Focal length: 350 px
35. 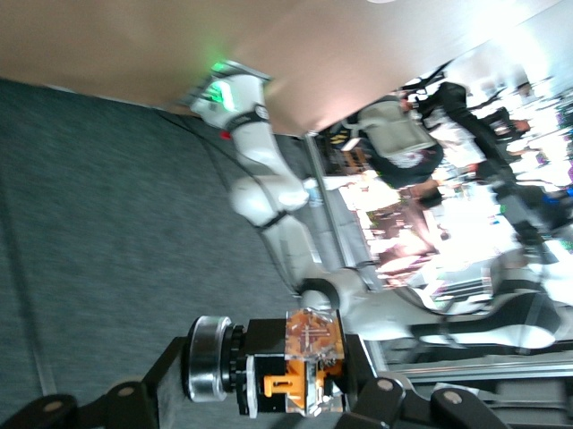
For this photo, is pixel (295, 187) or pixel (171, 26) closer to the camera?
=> pixel (171, 26)
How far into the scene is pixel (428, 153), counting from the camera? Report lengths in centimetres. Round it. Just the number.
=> 249
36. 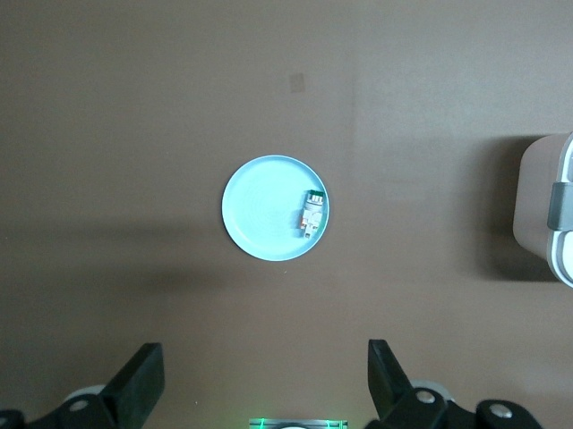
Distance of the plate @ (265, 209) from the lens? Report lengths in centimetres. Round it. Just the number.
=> 61
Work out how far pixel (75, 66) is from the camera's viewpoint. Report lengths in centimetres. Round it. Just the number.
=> 58
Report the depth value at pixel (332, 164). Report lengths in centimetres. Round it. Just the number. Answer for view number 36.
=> 60
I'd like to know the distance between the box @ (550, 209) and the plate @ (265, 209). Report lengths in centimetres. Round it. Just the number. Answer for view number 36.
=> 42
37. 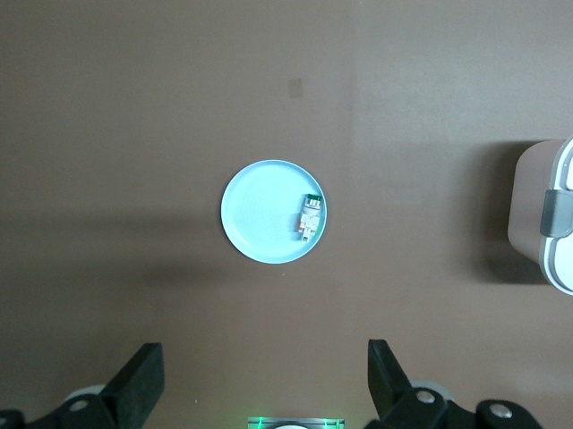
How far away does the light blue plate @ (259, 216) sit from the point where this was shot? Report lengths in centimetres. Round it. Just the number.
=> 62
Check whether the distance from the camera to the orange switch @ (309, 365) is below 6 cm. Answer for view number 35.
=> No
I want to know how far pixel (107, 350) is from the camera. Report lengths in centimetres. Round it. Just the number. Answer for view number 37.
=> 69
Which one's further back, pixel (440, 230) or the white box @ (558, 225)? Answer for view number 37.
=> pixel (440, 230)
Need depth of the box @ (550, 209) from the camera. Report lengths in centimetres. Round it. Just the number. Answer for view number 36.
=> 46
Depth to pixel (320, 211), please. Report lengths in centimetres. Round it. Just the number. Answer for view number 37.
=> 61
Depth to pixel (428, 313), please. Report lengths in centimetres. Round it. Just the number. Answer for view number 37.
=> 65
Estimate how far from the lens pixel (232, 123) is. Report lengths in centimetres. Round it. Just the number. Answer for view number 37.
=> 60
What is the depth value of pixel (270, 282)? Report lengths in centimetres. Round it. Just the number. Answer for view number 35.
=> 128
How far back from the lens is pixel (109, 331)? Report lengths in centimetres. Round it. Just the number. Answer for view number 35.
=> 78
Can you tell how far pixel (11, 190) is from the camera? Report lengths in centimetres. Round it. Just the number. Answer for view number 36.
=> 63
